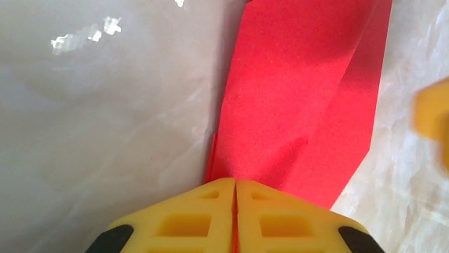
> Determine the left-right offset of the red paper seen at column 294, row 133 from the fingertips.
Centering the tool tip on the red paper calls for a sideways translation of 2.1 cm to the right.
> How deep is the red paper relative to the fingertips, in the gripper's pointing direction?
Moving straight along its axis, the tool tip reaches the level of the red paper after 2.0 cm.
